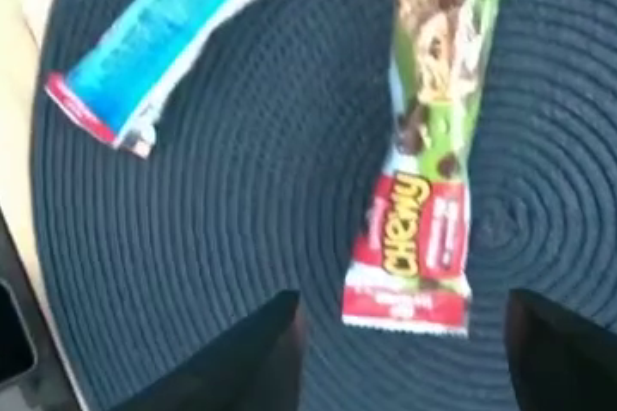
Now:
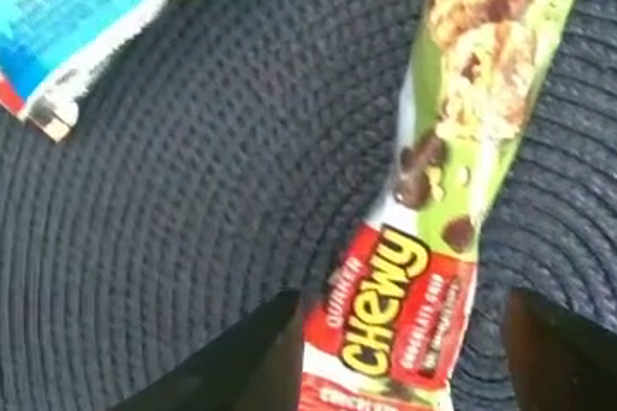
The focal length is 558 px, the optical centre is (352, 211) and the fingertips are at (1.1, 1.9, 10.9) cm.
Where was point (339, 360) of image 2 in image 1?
[383, 270]
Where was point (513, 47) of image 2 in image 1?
[462, 25]
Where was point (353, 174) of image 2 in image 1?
[366, 137]
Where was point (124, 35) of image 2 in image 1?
[180, 71]
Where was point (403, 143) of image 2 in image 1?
[397, 110]
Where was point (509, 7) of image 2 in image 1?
out of view
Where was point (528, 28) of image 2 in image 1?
[470, 9]
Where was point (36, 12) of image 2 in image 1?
[115, 68]
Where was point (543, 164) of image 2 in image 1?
[504, 101]
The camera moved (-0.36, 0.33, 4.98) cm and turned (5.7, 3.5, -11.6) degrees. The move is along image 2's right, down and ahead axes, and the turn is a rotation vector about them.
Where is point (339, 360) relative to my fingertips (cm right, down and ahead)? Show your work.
In image 1: (383, 270)
Lens distortion: small
With the camera's turn undone = (383, 270) rotated by (-5.7, -3.5, 11.6) degrees = (331, 328)
Shift in y = 328 - 360 = -32 px
Pixels from centre = 328 - 211 = 117 px
Depth = (focal length * move down - pixels from centre * move ahead) / shift = (558 * 0.33 - 117 * 4.98) / (-32) = (184.14 - 582.66) / (-32) = -398.52 / (-32) = 12.5 cm
Right of the camera = (x - centre x) * depth / focal length = (339 - 352) * 12.5 / 558 = -0.3 cm
Down from the camera = (y - centre y) * depth / focal length = (360 - 211) * 12.5 / 558 = 3.3 cm
From the fingertips = (right, down, depth) - fingertips = (-0.3, 3.3, 12.5) - (1.1, 1.9, 10.9) = (-1.4, 1.4, 1.6) cm
Between the fingers? no
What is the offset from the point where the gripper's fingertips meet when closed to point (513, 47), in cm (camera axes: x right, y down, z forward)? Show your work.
In image 1: (462, 25)
Lens distortion: small
With the camera's turn undone = (462, 25) rotated by (-5.7, -3.5, 11.6) degrees = (453, 108)
Shift in y = 108 - 47 = 61 px
Pixels from centre = 108 - 211 = -103 px
Depth = (focal length * move down - pixels from centre * move ahead) / shift = (558 * 0.33 - (-103) * 4.98) / 61 = (184.14 - (-512.94)) / 61 = 697.08 / 61 = 11.4 cm
Right of the camera = (x - centre x) * depth / focal length = (513 - 352) * 11.4 / 558 = 3.3 cm
Down from the camera = (y - centre y) * depth / focal length = (47 - 211) * 11.4 / 558 = -3.4 cm
From the fingertips = (right, down, depth) - fingertips = (3.3, -3.4, 11.4) - (1.1, 1.9, 10.9) = (2.2, -5.3, 0.5) cm
Between the fingers? no
